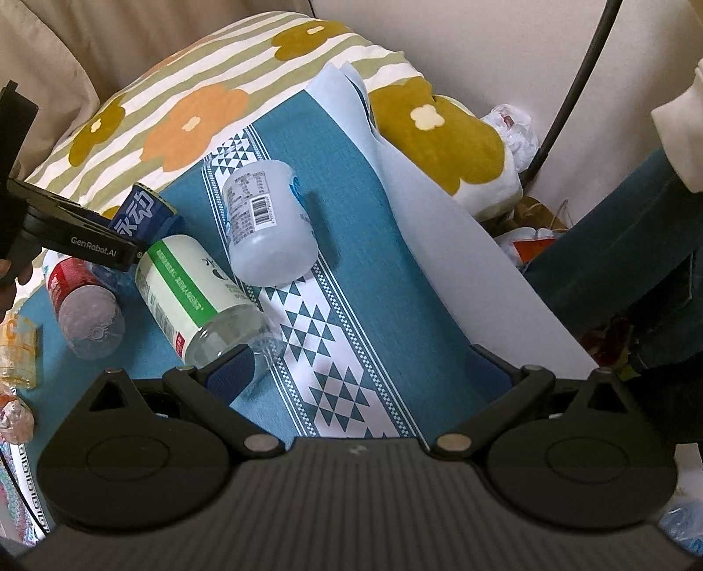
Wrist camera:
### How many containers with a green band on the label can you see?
Just one.

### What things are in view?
Bottles and other containers, a blue patterned cloth, floral striped fabric, a black gripper on the left, plastic bags, a dark pole, a person's jeans, and my own gripper.

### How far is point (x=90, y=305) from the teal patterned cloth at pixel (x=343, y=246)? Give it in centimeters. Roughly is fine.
Roughly 22 cm

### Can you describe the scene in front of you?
I'm looking down at a surface covered by a blue cloth with a white and teal geometric band, with several bottles and other containers gathered toward the left. Behind it is a striped fabric with large orange and mustard flowers, and another black gripper reaches in from the left. Someone in jeans is partly visible on the right, and my own dark gripper fills the bottom of the view.

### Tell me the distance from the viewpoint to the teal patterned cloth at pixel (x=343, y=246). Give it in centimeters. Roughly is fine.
Roughly 24 cm

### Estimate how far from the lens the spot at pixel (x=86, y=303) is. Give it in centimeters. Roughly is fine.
Roughly 20 cm

